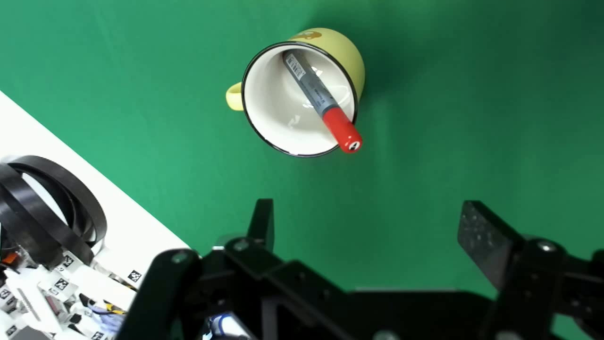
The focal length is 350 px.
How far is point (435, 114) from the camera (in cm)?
33.8
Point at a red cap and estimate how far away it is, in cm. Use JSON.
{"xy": [340, 126], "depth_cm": 26.0}
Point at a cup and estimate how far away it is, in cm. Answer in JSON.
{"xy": [267, 96], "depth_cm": 30.7}
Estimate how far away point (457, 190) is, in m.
0.377
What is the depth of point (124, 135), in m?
0.472
